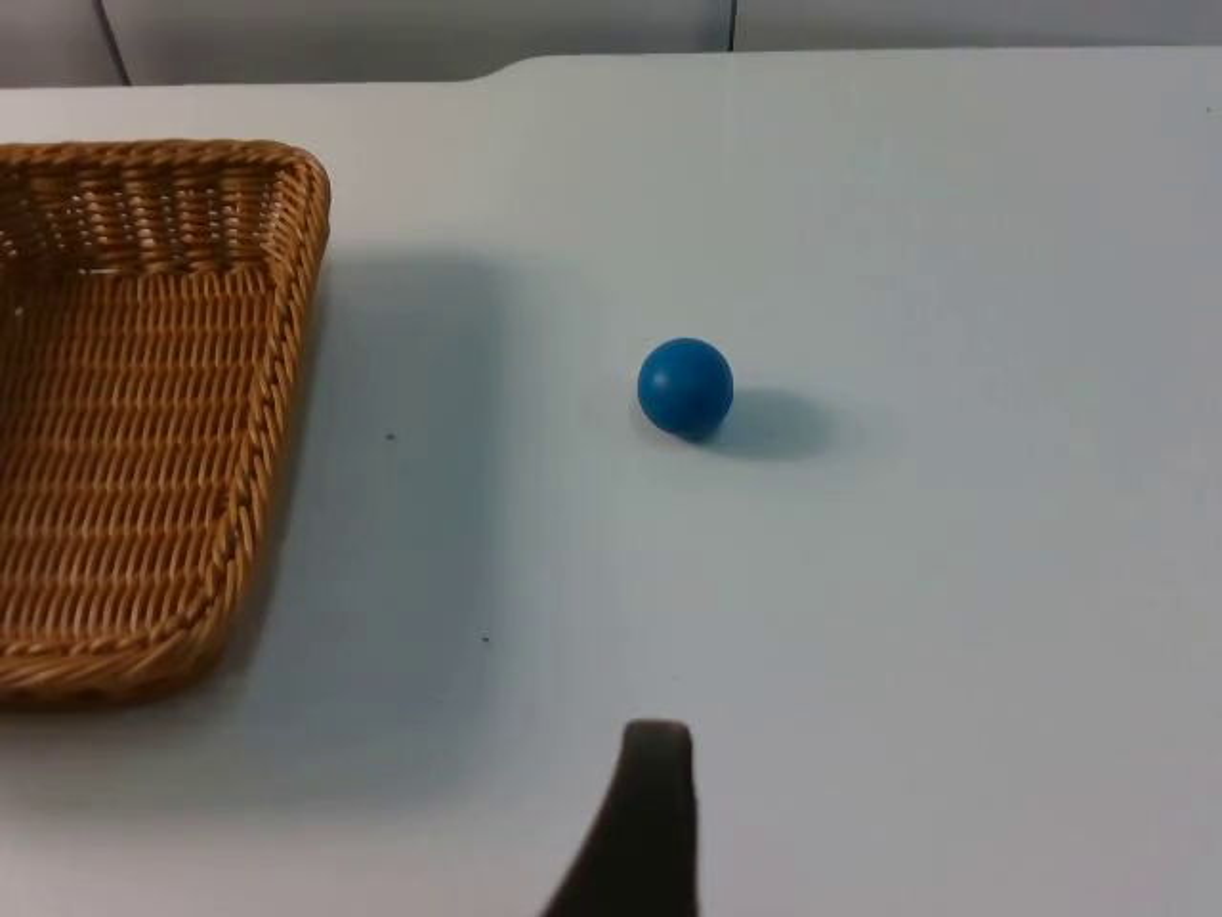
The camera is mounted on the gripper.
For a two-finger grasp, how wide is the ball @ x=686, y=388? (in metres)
0.043 m
